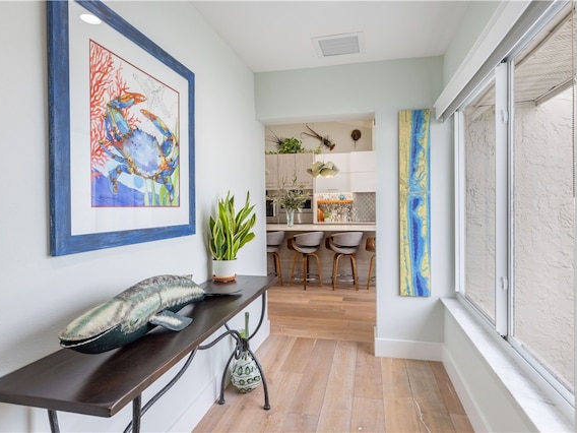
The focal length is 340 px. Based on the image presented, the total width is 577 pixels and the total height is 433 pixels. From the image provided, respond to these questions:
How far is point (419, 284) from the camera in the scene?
280 centimetres

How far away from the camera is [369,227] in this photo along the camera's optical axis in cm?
547

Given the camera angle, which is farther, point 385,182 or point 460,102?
point 385,182

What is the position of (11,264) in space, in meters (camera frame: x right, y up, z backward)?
(-0.83, -0.14, -1.02)

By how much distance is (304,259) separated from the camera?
521 cm

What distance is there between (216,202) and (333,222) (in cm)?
465

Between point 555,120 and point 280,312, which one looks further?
point 280,312

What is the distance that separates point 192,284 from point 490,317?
1.75m

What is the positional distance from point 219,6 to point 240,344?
213 centimetres

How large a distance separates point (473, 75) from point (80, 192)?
6.70 ft

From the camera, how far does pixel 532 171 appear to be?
1.53 meters

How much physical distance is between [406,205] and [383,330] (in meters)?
1.09

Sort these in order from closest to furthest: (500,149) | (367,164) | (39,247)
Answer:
(39,247) → (500,149) → (367,164)

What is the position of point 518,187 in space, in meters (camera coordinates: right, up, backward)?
(1.15, 0.14, -1.67)

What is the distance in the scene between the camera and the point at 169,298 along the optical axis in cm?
133

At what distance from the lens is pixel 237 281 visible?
2.12 meters

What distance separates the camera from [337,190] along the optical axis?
660 centimetres

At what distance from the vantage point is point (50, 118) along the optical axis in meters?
1.12

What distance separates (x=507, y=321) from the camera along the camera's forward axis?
1.72 m

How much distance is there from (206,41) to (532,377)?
8.41ft

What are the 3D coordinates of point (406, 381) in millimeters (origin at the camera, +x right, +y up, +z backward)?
(868, -1209, -2461)

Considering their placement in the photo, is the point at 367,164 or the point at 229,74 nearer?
the point at 229,74

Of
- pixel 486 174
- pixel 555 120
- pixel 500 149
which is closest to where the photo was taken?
pixel 555 120
